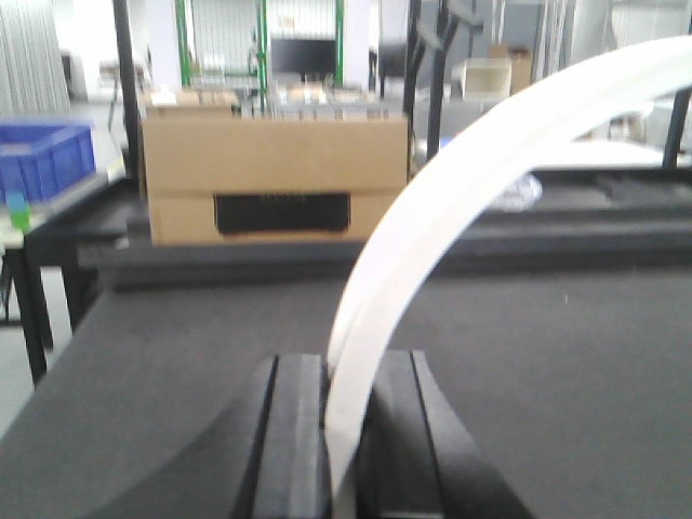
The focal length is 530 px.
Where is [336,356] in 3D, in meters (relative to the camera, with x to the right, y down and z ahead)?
(0.001, 0.021, 0.092)

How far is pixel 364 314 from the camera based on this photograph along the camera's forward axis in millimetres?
89

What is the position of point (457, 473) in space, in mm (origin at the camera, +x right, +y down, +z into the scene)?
(17, 32, 73)

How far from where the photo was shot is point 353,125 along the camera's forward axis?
94.9cm

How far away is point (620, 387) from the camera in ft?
2.116

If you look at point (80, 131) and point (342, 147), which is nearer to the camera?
point (342, 147)

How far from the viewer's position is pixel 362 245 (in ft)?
3.277

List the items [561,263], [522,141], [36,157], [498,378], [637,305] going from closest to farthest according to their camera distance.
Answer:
[522,141] < [498,378] < [637,305] < [561,263] < [36,157]

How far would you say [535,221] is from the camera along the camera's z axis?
100.4 cm

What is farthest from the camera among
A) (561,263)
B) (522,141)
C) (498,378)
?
(561,263)

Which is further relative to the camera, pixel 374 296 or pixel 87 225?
pixel 87 225

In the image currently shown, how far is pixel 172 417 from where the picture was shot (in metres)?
0.624

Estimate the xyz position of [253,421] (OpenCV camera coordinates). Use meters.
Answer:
(-0.012, 0.028, 0.082)

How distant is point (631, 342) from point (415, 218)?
78.4cm

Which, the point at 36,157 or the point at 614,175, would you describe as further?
the point at 614,175

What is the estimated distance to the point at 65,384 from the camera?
0.682m

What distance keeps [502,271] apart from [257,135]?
19.25 inches

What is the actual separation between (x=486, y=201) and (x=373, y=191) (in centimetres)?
91.0

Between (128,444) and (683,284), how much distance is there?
0.903 m

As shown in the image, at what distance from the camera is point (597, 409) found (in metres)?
0.603

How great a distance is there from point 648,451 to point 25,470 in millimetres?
628

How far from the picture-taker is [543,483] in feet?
1.621

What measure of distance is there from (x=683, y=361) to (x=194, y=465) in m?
0.805
